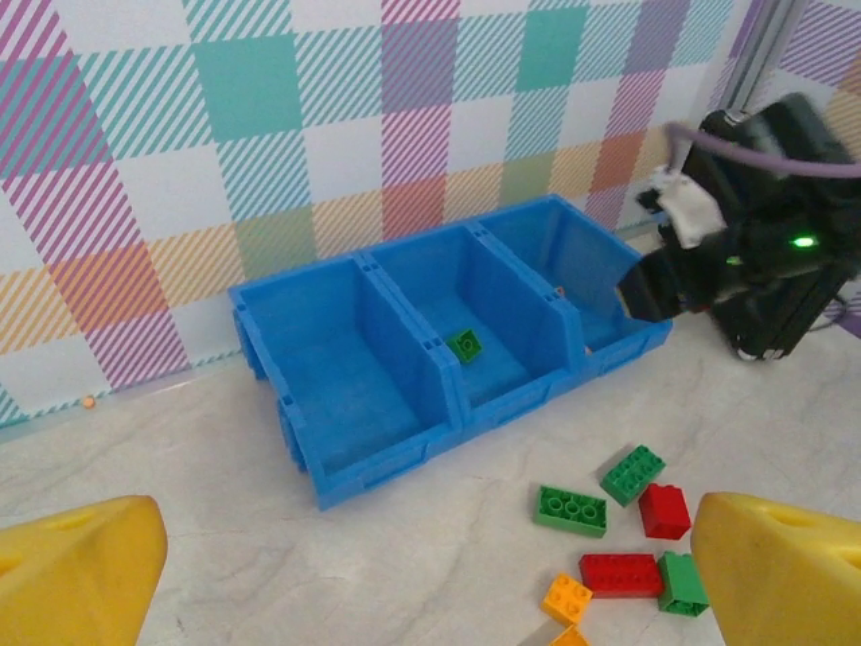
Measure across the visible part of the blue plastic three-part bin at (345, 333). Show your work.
Real size ≈ 24.5 cm
Edges: (409, 237), (497, 426)
Size in pixels = √((497 − 409)² + (426 − 237)²) = 208 px
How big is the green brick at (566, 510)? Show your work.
Real size ≈ 6.4 cm
Edges: (537, 504), (605, 519)
Size in pixels = √((605 − 537)² + (519 − 504)²) = 70 px
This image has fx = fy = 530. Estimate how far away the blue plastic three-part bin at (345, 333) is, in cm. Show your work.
Distance from the camera = focal length × real size ÷ size in pixels = 530 × 24.5 ÷ 208 = 62.4 cm
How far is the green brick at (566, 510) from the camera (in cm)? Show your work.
Distance from the camera = focal length × real size ÷ size in pixels = 530 × 6.4 ÷ 70 = 48.5 cm
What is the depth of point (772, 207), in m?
0.39
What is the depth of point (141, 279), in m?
0.55
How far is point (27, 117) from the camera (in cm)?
41.6
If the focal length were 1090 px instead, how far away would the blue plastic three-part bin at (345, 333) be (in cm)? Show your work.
Distance from the camera = focal length × real size ÷ size in pixels = 1090 × 24.5 ÷ 208 = 128.4 cm
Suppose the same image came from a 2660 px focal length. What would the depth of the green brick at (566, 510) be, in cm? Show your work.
Distance from the camera = focal length × real size ÷ size in pixels = 2660 × 6.4 ÷ 70 = 243.2 cm
